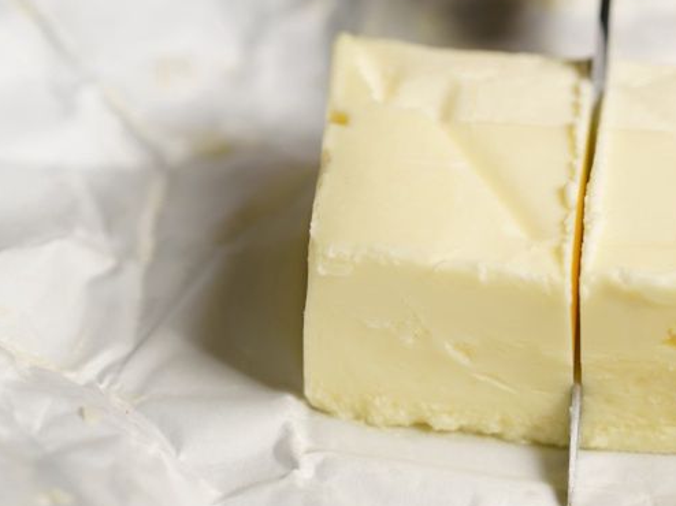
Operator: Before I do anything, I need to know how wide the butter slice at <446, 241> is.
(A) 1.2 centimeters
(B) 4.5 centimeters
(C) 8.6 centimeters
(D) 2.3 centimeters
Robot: (B)
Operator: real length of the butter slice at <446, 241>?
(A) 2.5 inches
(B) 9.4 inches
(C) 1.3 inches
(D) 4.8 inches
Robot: (A)
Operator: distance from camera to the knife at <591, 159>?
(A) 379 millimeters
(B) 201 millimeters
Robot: (A)
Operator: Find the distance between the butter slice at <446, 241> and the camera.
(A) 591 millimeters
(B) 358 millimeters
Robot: (B)
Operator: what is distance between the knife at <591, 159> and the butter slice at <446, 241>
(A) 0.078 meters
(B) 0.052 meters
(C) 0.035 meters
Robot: (C)
